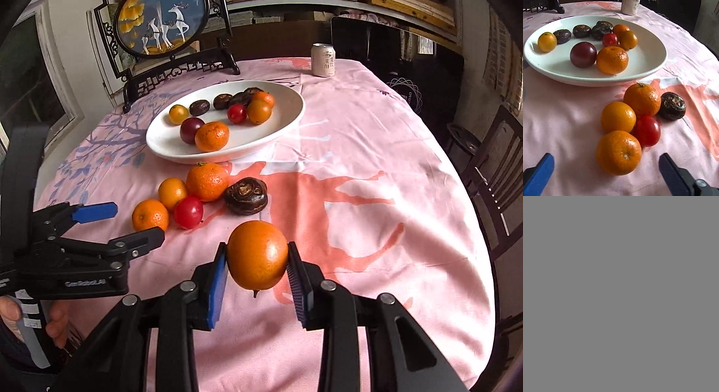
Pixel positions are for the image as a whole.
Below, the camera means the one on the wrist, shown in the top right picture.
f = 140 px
What's the actual width across the mandarin near <618, 152>, in centimeters? -> My estimate is 3.9 centimeters.
Compute the depth of the dark brown fruit near <672, 105> in camera coordinates. Answer in centimeters. -> About 16.1 centimeters from the camera.
I want to know how far the red fruit near <648, 131> is from the camera. Answer in centimeters. -> 13.5 centimeters from the camera.
